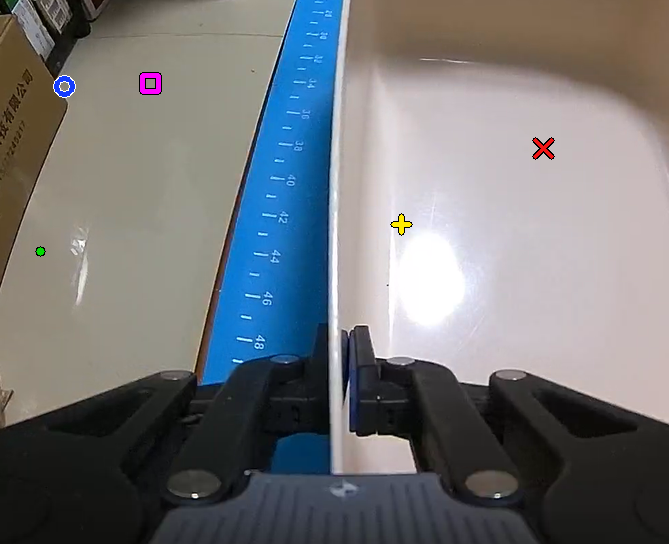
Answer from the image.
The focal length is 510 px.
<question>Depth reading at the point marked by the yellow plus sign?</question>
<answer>23.4 centimetres</answer>
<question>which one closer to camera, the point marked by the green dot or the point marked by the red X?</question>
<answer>the point marked by the red X</answer>
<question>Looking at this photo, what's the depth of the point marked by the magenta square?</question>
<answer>82.8 centimetres</answer>
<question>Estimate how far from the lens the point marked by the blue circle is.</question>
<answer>83.5 centimetres</answer>
